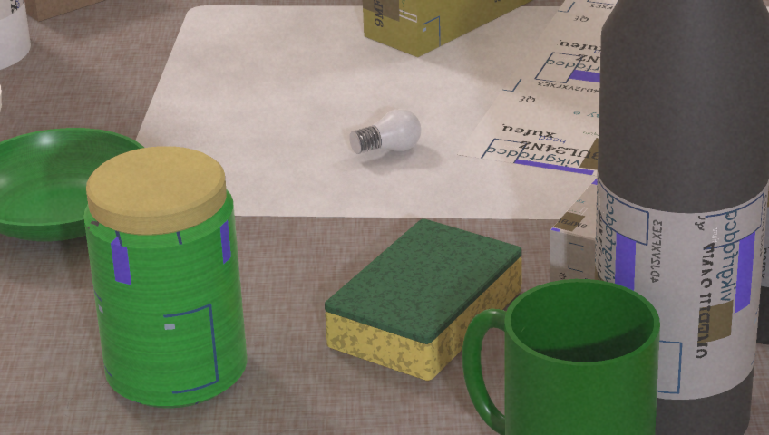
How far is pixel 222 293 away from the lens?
1.056 meters

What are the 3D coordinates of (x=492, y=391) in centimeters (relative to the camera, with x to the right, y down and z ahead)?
(6.2, 10.0, 108.5)

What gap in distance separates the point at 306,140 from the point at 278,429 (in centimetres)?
33.5

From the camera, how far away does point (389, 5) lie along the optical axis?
57.33 inches

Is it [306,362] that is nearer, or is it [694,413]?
[694,413]

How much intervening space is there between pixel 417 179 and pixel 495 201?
6.1 centimetres

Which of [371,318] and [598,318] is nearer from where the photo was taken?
[598,318]

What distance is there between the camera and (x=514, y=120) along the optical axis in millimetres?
1365

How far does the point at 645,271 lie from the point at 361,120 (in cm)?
43.9

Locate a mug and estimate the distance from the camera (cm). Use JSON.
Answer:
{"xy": [569, 386], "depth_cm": 91.6}

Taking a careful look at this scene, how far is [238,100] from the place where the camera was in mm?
1408

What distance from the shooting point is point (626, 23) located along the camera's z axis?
0.926m

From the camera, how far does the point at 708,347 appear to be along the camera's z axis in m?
0.990

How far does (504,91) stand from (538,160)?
0.107 meters

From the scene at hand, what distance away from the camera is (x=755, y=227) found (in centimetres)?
97.0

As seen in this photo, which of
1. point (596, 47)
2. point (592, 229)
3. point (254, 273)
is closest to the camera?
point (592, 229)

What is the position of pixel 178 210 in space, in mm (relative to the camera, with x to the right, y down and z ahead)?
(-110, -4, 1017)

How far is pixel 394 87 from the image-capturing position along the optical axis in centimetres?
141.6

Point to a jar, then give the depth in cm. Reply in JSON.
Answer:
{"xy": [166, 275], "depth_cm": 103.0}
